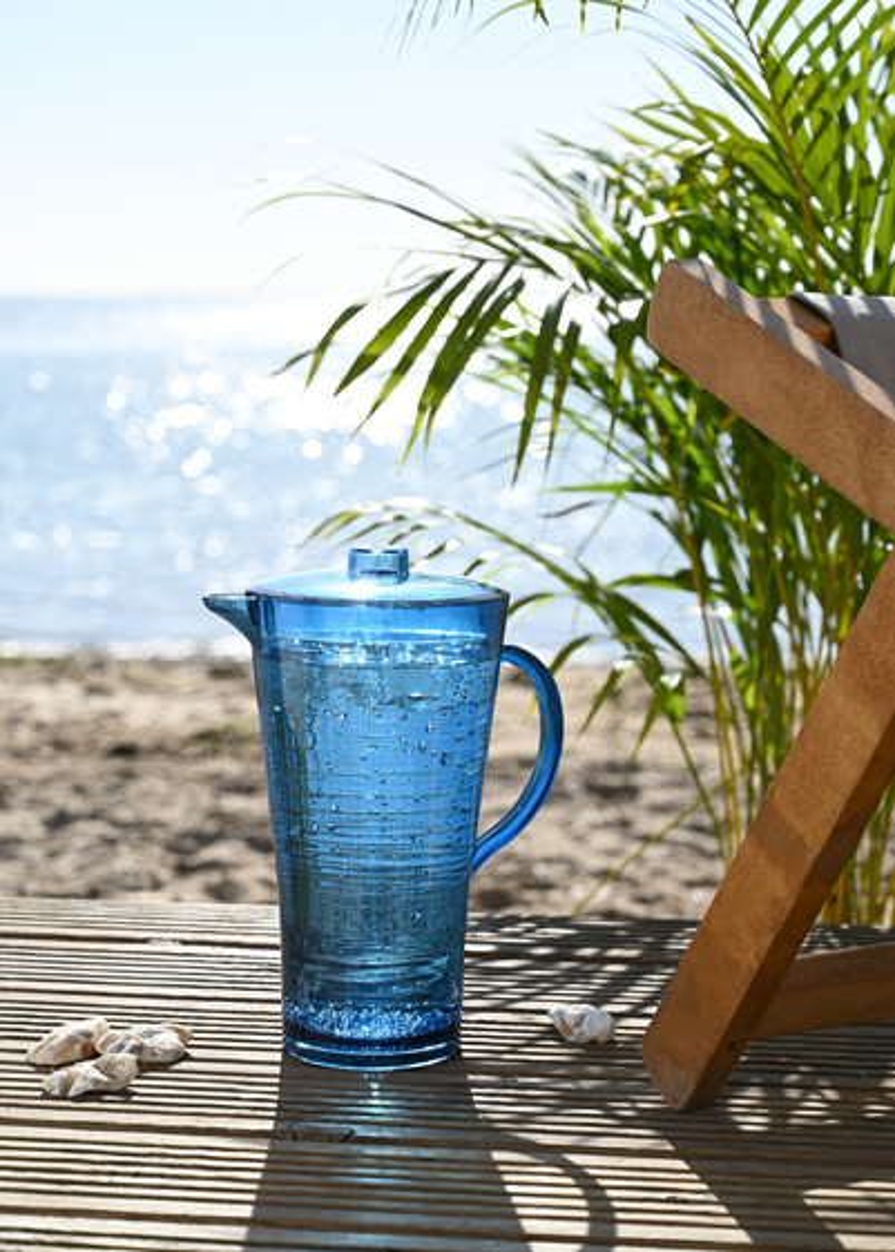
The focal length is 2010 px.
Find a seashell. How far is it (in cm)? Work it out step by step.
Location: (92, 1076)
Edges: (43, 1085), (139, 1067)
Span in the image = √((139 - 43)² + (1085 - 1067)²) = 98 px
Real span ≈ 5.0 cm
Distance = focal length · real span / span in the image = 2010 · 5.0 / 98 = 102.6 cm
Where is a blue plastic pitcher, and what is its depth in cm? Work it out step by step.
Location: (380, 793)
Edges: (376, 1065), (385, 547)
Span in the image = √((385 - 376)² + (1065 - 547)²) = 518 px
Real span ≈ 25.7 cm
Distance = focal length · real span / span in the image = 2010 · 25.7 / 518 = 99.7 cm
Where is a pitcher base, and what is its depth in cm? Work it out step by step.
Location: (367, 1041)
Edges: (284, 1036), (458, 1041)
Span in the image = √((458 - 284)² + (1041 - 1036)²) = 174 px
Real span ≈ 9.1 cm
Distance = focal length · real span / span in the image = 2010 · 9.1 / 174 = 105.1 cm
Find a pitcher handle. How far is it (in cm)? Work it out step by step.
Location: (541, 762)
Edges: (474, 871), (545, 666)
Span in the image = √((545 - 474)² + (871 - 666)²) = 217 px
Real span ≈ 11.5 cm
Distance = focal length · real span / span in the image = 2010 · 11.5 / 217 = 106.5 cm
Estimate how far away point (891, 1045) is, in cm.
112.7
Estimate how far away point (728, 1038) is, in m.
1.007
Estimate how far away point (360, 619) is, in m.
0.976
